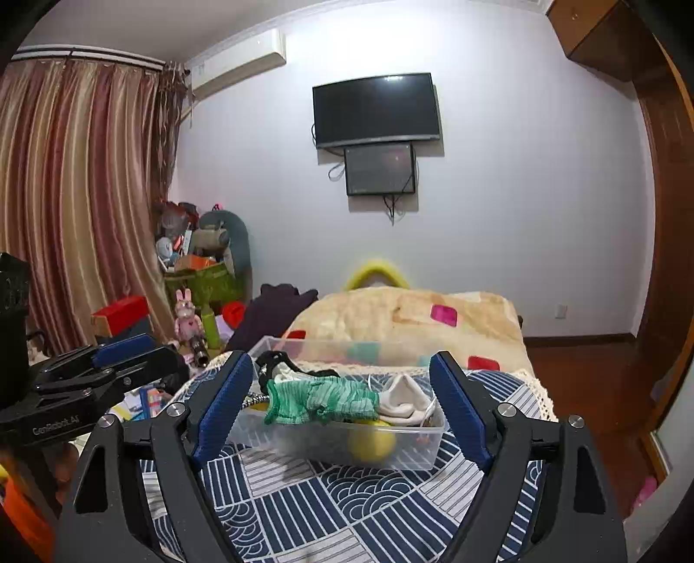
Operator: Is the spot at (237, 441) at a shallower depth than the navy wave-patterned cloth located at (347, 511)? Reply YES or NO.
Robot: NO
Operator: Is the green knit sock located at (321, 401) at a shallower depth than the white sock located at (406, 401)? Reply YES or NO.
Robot: YES
Operator: Is the spot at (426, 106) at a shallower depth than the spot at (381, 474)? Reply YES or NO.
Robot: NO
Operator: Is the spot at (235, 217) at a shallower depth than the spot at (298, 334)? Reply YES or NO.
Robot: NO
Operator: Is the spot at (232, 148) at a shallower depth than the spot at (233, 498)? Reply YES or NO.
Robot: NO
Operator: In the actual world, the spot at (233, 498) is how far from the green knit sock located at (321, 401)?
Robot: approximately 15.7 centimeters
